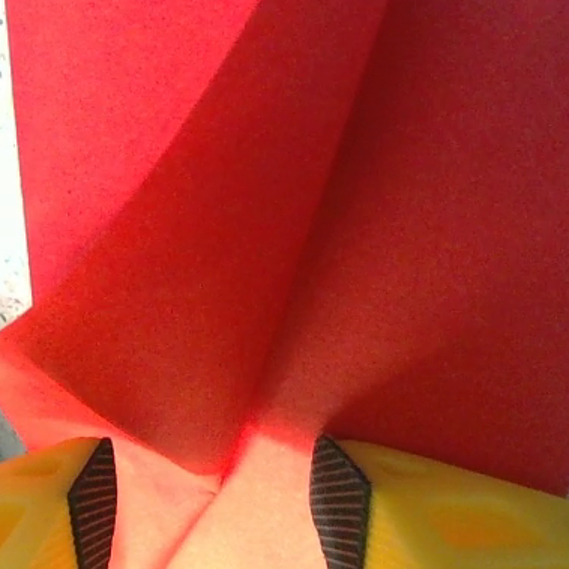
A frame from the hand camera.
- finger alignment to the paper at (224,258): right: 0.0 cm; up: 3.5 cm
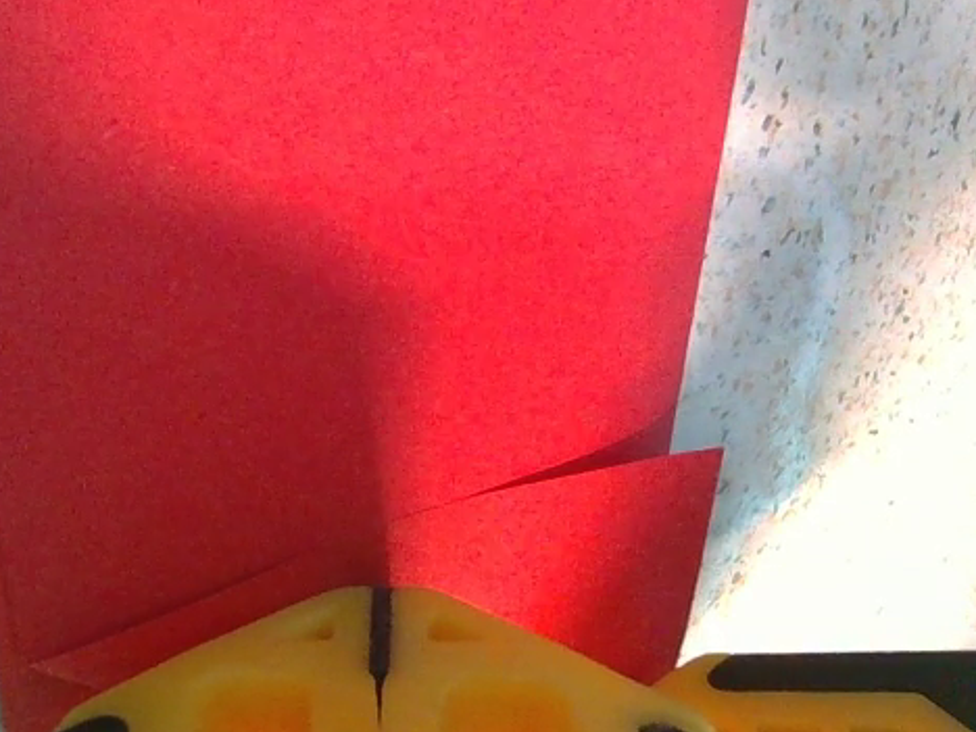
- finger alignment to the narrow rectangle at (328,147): left: 0.5 cm; up: 5.5 cm
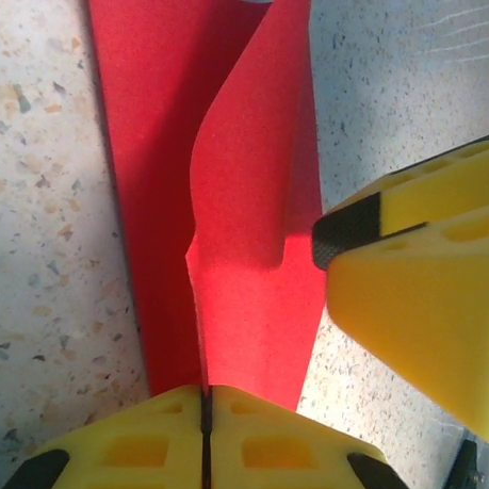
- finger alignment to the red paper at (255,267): right: 1.4 cm; up: 1.3 cm
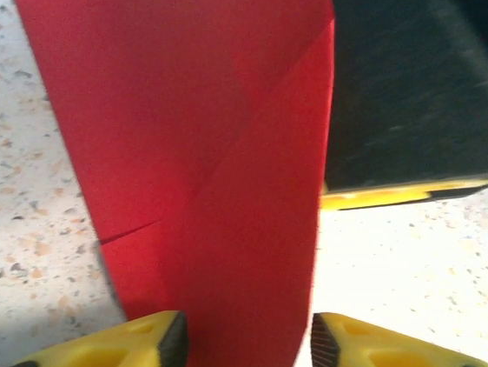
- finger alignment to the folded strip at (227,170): left: 0.6 cm; up: 4.1 cm
